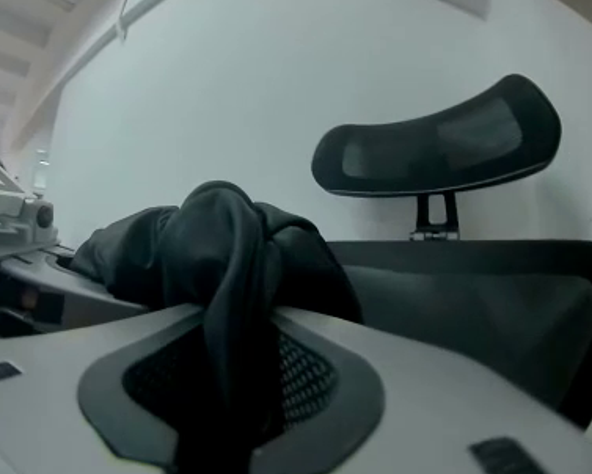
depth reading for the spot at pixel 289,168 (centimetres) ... 50.7
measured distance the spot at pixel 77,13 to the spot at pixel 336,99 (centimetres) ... 262.7
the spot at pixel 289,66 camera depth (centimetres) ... 48.6
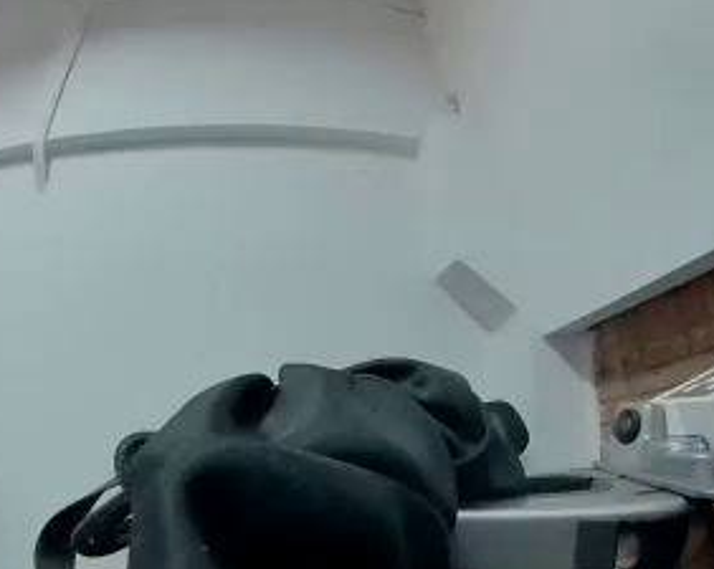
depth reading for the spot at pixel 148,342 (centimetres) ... 88.2
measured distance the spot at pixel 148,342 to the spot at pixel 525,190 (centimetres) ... 107.6
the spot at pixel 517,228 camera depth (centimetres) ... 108.0
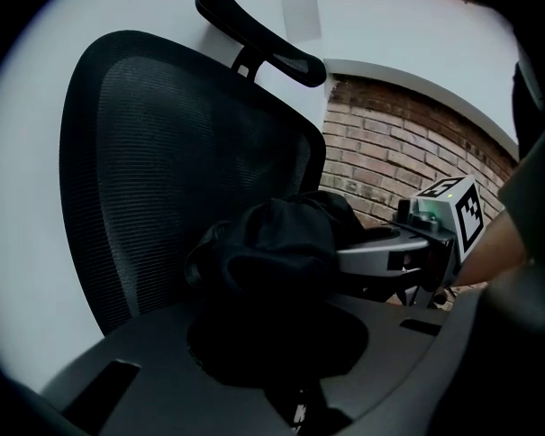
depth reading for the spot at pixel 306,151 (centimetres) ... 34.6
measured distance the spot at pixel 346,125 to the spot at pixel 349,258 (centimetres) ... 60.0
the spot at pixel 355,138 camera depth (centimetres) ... 45.3
